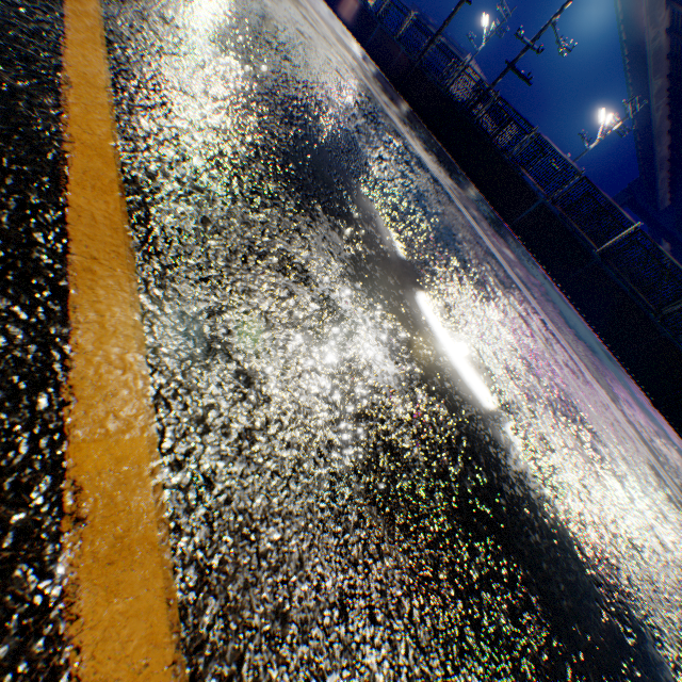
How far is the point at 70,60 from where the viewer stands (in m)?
1.21

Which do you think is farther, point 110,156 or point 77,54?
point 77,54

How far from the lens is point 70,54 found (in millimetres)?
1225

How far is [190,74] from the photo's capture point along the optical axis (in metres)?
1.81

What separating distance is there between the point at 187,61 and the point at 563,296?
467 inches

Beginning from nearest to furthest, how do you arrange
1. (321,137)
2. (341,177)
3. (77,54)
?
(77,54)
(341,177)
(321,137)

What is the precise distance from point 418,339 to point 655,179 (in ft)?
188

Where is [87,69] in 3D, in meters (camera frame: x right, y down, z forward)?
(-0.92, -0.99, 1.24)

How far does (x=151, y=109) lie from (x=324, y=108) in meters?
2.68

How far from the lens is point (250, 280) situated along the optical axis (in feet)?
3.81

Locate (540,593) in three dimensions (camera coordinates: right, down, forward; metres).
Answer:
(0.72, 0.91, 1.23)

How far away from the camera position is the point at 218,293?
3.38ft

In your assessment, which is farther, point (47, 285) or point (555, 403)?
point (555, 403)

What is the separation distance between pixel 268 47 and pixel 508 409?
13.2ft

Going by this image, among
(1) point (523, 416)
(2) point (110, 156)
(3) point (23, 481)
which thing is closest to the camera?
(3) point (23, 481)

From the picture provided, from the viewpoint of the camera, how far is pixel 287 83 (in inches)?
121

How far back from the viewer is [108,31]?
1497 millimetres

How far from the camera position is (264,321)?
1.09 metres

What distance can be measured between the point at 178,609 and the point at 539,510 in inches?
62.9

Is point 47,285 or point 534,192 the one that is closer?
point 47,285

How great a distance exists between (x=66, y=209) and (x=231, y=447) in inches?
28.4

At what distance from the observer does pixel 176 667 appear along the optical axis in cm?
52

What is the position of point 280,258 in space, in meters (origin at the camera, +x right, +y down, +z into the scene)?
(-0.24, -0.33, 1.36)
